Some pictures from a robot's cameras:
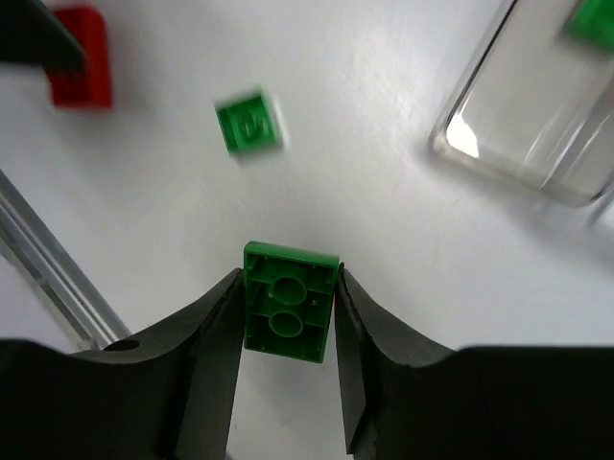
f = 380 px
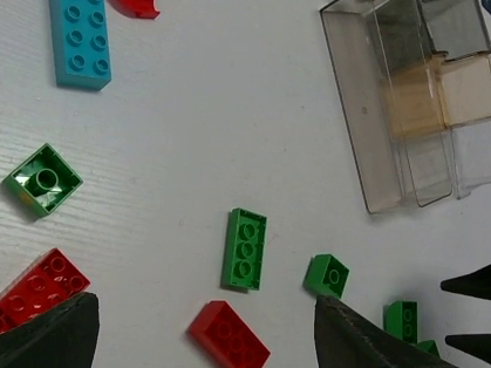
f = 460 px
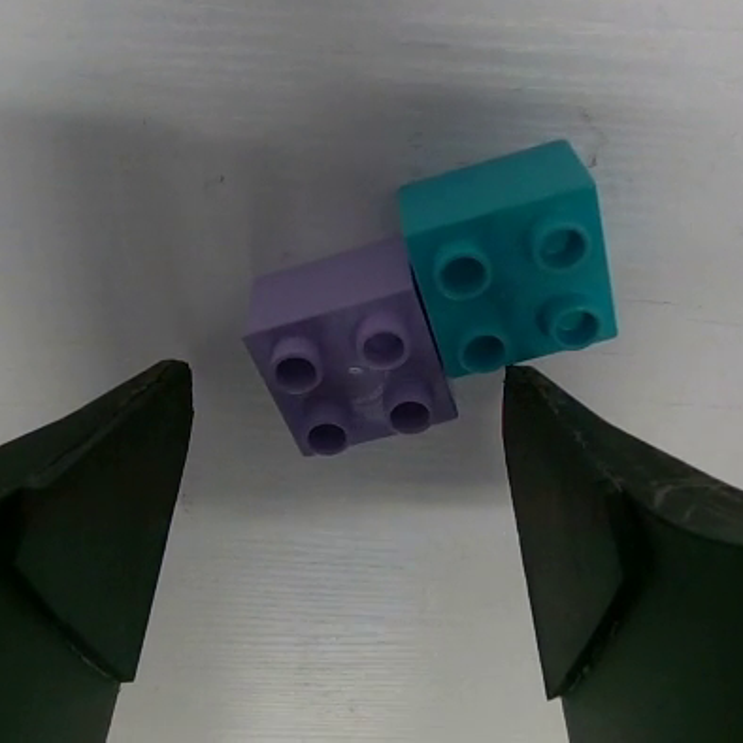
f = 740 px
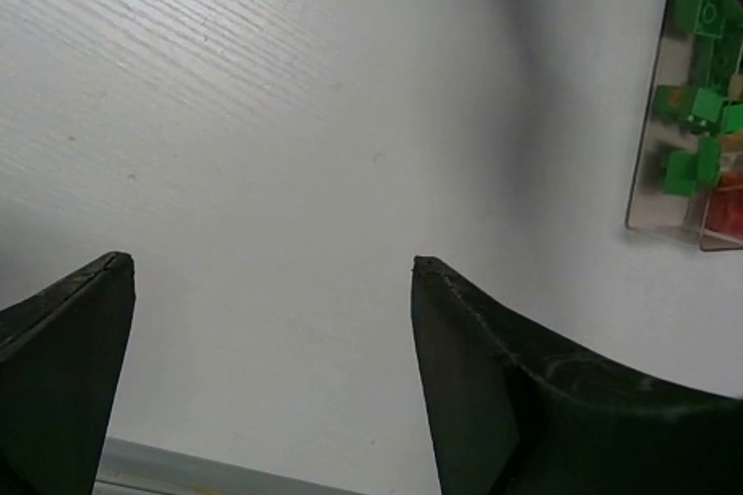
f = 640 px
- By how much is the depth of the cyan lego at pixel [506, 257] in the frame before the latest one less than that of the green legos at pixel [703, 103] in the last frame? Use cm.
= 32.6
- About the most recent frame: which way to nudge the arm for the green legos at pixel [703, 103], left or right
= right
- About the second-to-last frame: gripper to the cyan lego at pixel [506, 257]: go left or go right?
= right
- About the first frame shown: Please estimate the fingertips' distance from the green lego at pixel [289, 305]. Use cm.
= 1.8
